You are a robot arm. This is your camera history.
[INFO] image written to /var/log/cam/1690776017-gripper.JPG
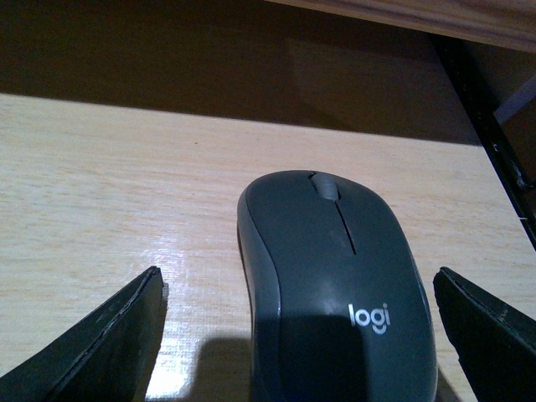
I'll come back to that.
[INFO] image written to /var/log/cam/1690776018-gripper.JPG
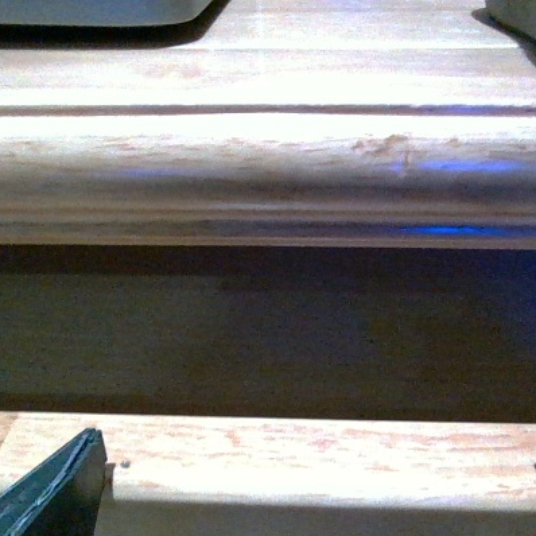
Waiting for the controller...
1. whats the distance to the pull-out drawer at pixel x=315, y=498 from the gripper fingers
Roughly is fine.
About 1 cm from the pull-out drawer at pixel x=315, y=498.
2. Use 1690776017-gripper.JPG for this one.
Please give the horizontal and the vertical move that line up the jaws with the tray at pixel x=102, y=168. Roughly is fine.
That's 8 cm to the left and 1 cm up.
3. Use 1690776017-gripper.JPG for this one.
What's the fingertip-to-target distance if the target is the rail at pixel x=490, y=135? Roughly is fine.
16 cm, roughly.
